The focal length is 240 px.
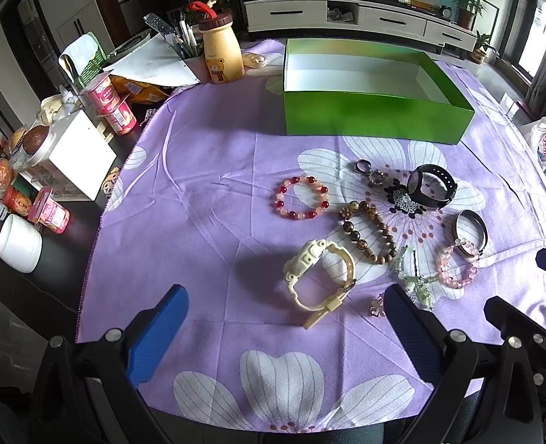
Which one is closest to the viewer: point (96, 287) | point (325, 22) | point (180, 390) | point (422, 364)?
point (422, 364)

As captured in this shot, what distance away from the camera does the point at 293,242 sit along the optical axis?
0.240 m

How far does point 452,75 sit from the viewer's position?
1.271ft

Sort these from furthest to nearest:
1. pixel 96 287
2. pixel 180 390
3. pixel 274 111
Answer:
1. pixel 274 111
2. pixel 96 287
3. pixel 180 390

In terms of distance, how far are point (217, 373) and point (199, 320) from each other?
56mm

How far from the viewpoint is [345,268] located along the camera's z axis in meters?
0.222

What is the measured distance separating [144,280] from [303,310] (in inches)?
7.00

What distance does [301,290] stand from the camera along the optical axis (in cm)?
21.7

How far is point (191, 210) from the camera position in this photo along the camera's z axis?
0.886 feet

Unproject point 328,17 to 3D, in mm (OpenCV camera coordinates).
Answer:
(399, -1558, 1269)

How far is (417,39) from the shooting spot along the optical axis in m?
1.239

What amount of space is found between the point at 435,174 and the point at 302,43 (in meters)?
0.322

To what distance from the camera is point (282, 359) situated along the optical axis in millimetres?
188

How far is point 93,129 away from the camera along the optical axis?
0.281m

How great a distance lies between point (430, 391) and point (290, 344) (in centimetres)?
15.3

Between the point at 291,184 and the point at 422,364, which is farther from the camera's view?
the point at 291,184

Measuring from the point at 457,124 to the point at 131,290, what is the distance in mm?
481

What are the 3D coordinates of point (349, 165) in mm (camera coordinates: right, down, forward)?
(94, -69, 277)

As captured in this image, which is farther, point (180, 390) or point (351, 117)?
point (351, 117)

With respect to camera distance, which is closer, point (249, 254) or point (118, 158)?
point (249, 254)

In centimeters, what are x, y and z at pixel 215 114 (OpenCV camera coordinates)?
(-9.6, -17.4, 35.2)

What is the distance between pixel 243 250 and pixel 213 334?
0.090 m

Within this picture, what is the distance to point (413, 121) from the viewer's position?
0.848 ft
